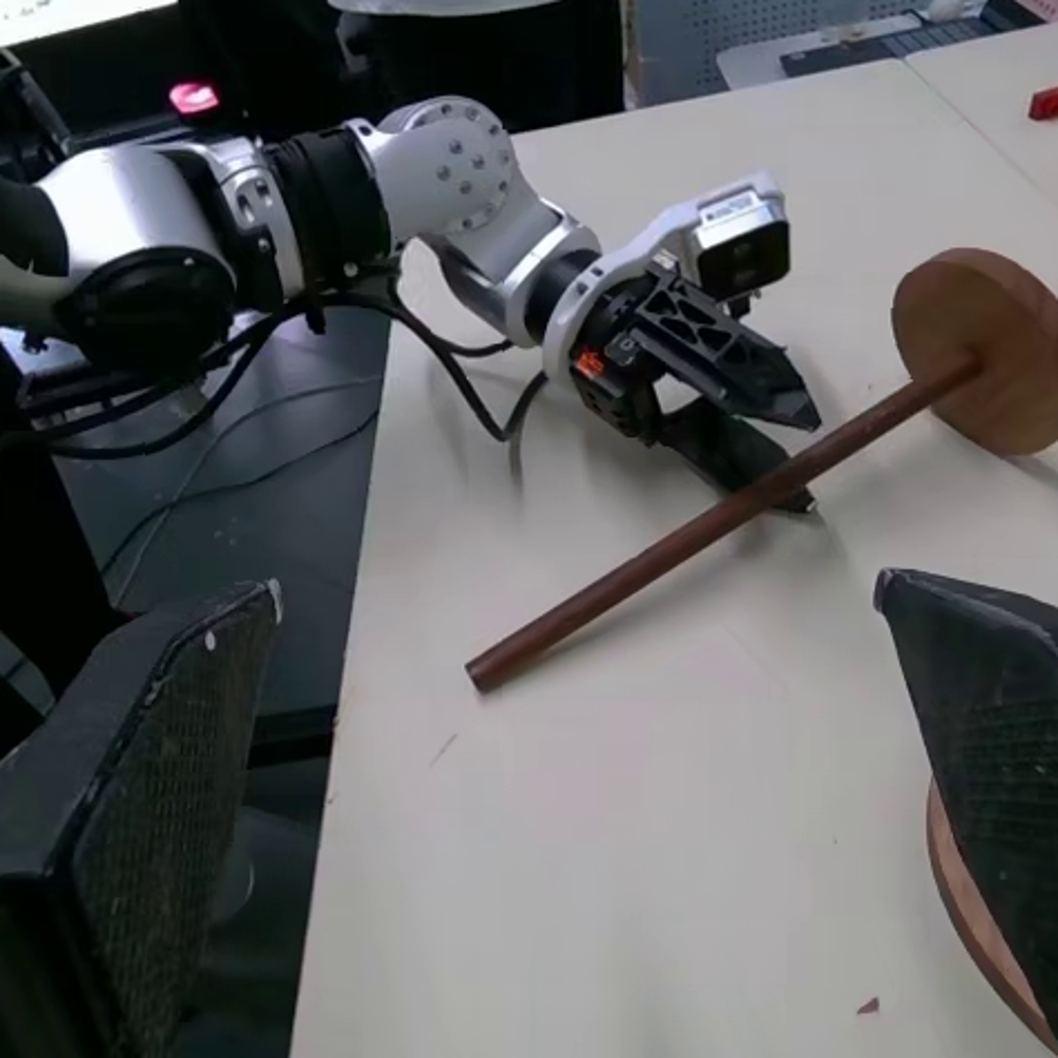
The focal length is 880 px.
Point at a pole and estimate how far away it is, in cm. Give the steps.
Pixel: (726, 512)
Edges: (473, 679), (973, 359)
Size in pixels = √((973 - 473)² + (679 - 359)²) = 594 px
True size ≈ 22.5 cm
Depth = focal length × true size / size in pixels = 880 × 22.5 / 594 = 33.3 cm
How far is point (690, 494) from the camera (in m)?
0.371
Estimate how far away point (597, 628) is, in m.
0.333
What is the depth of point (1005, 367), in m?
0.322
